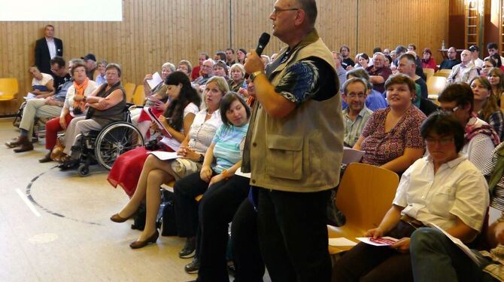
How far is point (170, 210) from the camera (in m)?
3.90
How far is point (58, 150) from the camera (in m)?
6.27
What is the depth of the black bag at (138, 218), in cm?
411.7
